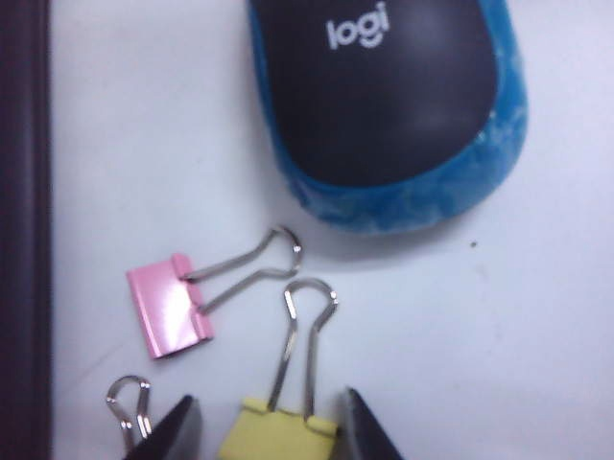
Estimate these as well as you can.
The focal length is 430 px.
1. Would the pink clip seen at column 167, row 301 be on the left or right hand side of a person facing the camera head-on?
right
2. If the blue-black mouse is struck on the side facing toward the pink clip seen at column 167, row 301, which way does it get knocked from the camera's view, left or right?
right
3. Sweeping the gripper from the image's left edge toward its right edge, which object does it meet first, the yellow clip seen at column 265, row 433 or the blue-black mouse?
the yellow clip
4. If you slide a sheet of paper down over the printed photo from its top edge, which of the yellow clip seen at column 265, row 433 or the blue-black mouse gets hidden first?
the blue-black mouse
